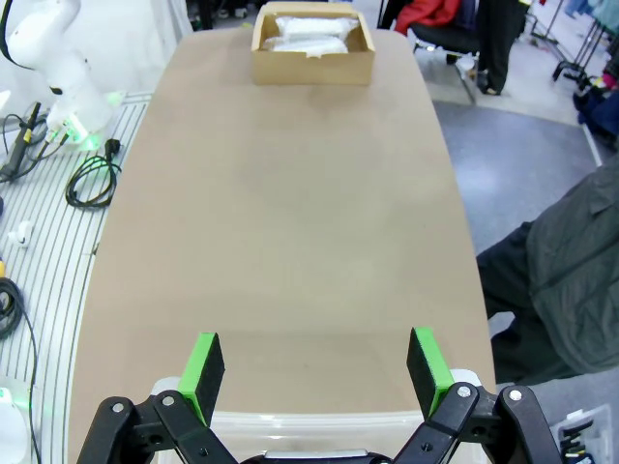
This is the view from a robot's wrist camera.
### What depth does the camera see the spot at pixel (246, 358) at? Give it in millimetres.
431 mm.

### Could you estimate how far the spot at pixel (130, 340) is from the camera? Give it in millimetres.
434 mm.

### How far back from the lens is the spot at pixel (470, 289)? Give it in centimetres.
47.9 cm.

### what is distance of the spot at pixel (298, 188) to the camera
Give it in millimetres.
559 mm.

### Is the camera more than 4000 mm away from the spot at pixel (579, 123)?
No.

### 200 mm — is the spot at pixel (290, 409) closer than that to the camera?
No.

